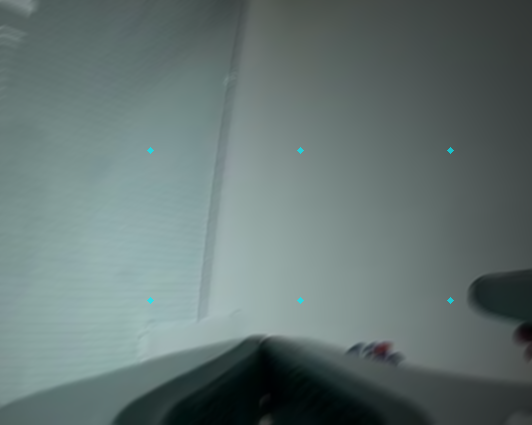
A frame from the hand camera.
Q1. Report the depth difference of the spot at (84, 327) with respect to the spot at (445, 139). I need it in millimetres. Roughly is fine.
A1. -110 mm.

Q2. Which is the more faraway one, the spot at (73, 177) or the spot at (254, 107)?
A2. The spot at (254, 107).

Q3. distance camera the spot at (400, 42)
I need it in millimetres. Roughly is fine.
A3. 844 mm.

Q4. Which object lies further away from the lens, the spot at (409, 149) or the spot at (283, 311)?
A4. The spot at (283, 311).

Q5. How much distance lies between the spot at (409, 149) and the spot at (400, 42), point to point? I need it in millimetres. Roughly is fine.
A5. 434 mm.

